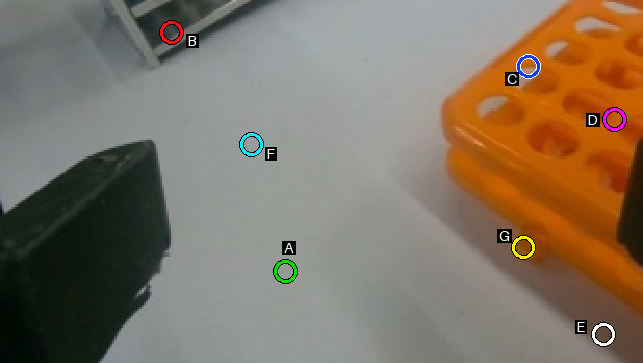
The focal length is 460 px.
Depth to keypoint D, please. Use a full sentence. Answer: In this image, the depth of keypoint D is roughly 15.4 centimetres.
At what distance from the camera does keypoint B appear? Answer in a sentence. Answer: The distance between the camera and keypoint B comes out to 30.8 centimetres.
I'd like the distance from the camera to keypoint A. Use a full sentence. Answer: Along the camera's viewing axis, keypoint A is 20.3 centimetres out.
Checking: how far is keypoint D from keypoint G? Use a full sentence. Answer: Measured point to point, keypoint D and keypoint G are 5.7 centimetres apart.
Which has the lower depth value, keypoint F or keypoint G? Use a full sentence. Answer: Of keypoint F and keypoint G, the one in front from the camera's view is keypoint G.
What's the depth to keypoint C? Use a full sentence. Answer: By my estimate, keypoint C is 18.1 centimetres from the camera.
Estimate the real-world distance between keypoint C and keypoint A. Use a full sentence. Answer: The direct distance between keypoint C and keypoint A works out to 13.4 centimetres.
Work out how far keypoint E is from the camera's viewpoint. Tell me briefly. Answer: Keypoint E is at a depth of 16.0 centimetres.
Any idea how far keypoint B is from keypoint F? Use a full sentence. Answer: The straight-line distance between keypoint B and keypoint F is 11.4 centimetres.
